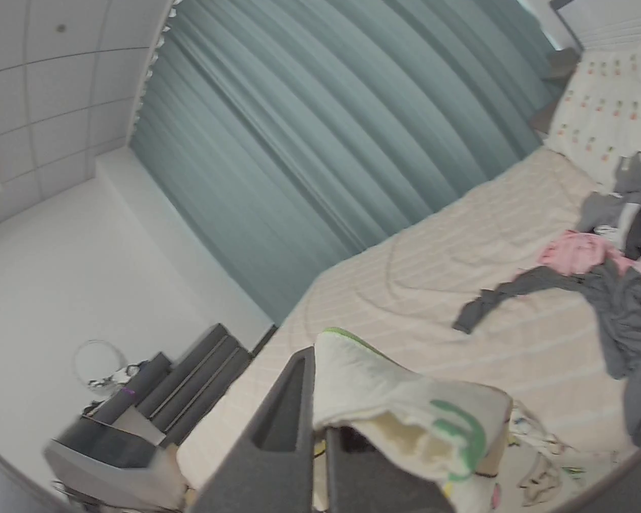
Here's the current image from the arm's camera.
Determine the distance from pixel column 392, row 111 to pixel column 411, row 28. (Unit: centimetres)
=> Roughly 47.4 cm.
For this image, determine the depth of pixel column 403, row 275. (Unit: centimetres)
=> Roughly 104.9 cm.
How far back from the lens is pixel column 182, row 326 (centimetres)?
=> Roughly 274.6 cm.
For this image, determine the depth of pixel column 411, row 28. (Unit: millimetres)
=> Roughly 1017 mm.
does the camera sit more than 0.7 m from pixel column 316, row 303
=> Yes.
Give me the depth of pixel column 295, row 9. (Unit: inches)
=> Roughly 45.3 in.
